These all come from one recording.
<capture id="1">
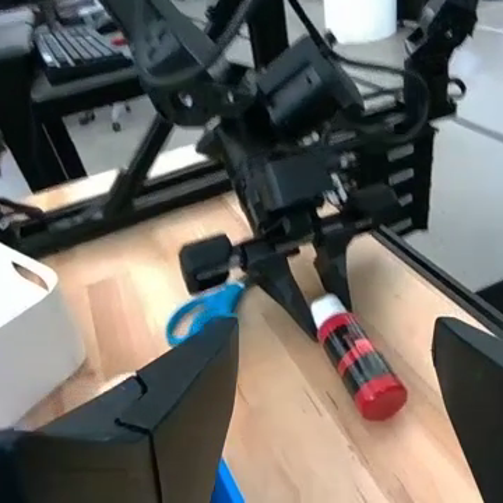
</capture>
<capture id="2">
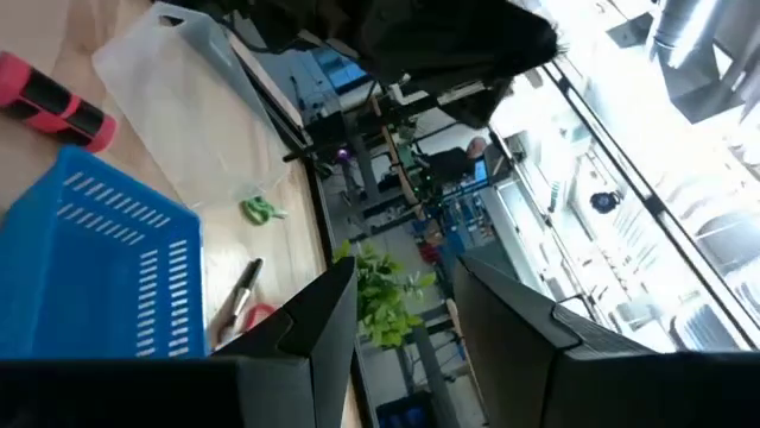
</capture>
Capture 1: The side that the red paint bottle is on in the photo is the right.
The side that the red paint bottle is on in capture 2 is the left.
